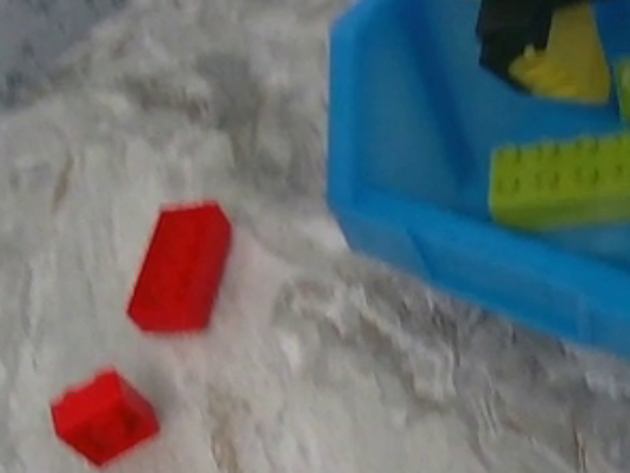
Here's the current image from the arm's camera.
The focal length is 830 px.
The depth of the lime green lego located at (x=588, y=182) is 332 millimeters.
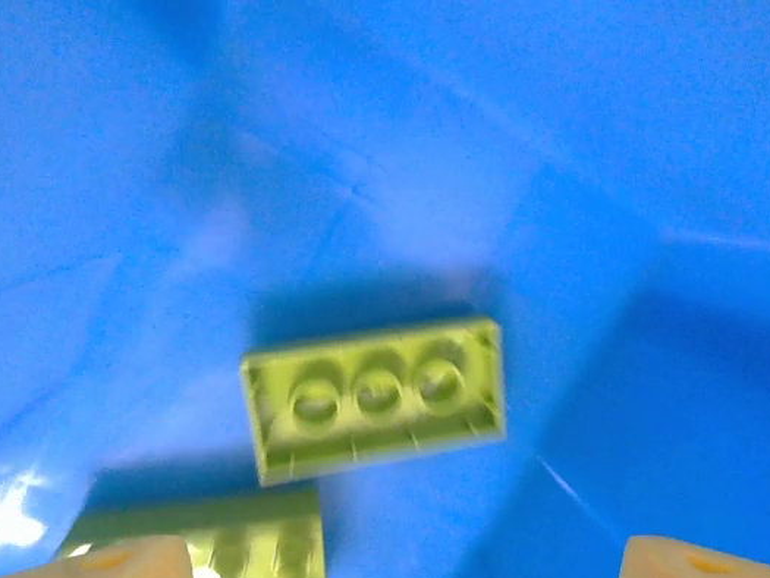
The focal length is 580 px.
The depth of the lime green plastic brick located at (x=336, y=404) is 146 millimeters.
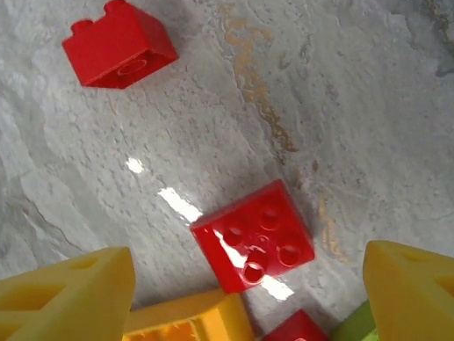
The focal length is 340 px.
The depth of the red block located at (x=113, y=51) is 126 millimeters.
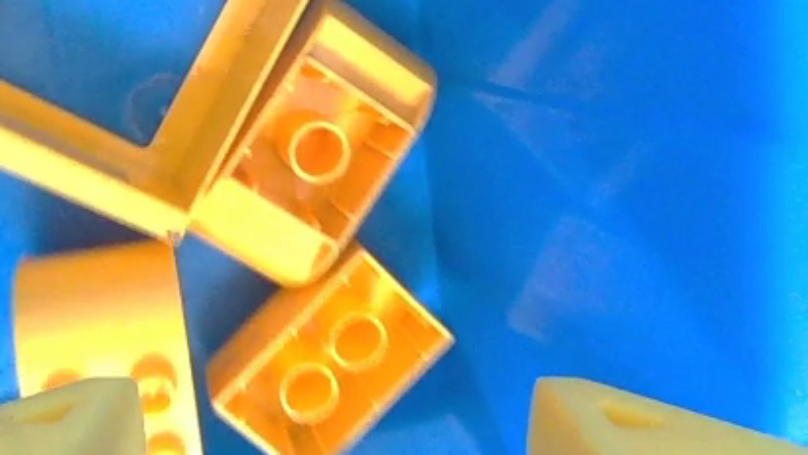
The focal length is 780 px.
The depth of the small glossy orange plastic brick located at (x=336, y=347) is 174 millimeters.
